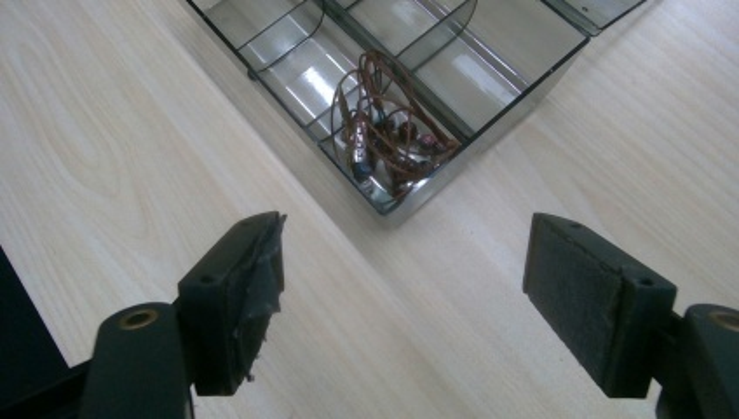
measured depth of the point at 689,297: 7.0in
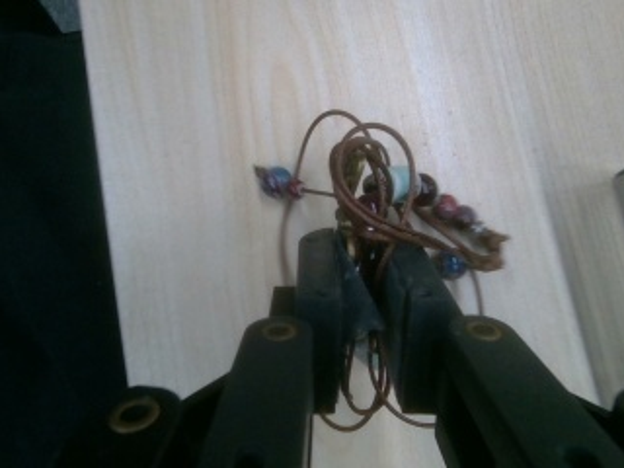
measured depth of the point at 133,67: 5.5in
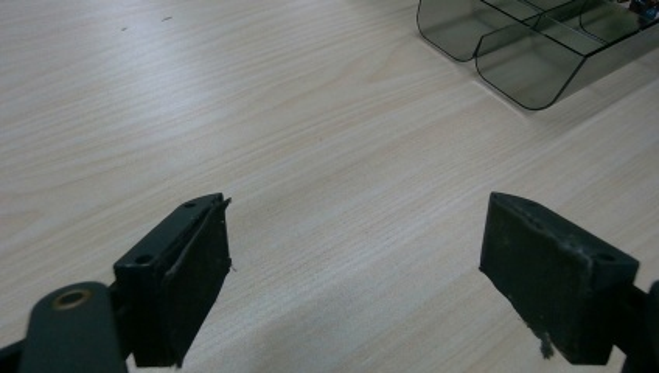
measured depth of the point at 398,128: 8.2in
